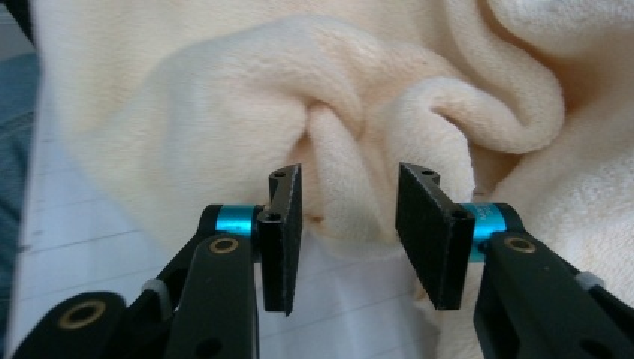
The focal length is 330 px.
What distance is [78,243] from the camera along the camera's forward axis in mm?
140

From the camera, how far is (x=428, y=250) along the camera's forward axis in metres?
0.083

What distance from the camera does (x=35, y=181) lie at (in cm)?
15.1

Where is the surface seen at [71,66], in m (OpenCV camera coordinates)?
(-0.122, -0.056, 0.160)

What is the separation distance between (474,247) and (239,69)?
0.108 metres

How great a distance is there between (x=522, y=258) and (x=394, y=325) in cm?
8.9

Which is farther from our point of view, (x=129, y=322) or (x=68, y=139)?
(x=68, y=139)

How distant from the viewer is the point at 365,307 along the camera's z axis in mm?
142

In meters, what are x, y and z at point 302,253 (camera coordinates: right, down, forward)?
(-0.006, 0.034, 0.150)

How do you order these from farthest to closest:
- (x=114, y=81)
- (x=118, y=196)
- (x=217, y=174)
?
(x=114, y=81) → (x=118, y=196) → (x=217, y=174)

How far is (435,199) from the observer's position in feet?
0.264

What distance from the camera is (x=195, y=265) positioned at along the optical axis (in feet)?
0.198

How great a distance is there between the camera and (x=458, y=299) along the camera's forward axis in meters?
0.077

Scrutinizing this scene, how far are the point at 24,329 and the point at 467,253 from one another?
157mm

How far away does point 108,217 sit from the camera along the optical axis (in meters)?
0.147

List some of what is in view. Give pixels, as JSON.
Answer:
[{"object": "towel", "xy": [337, 150]}]

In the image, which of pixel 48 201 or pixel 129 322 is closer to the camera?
pixel 129 322

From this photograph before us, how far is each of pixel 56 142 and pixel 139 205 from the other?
2.78 inches
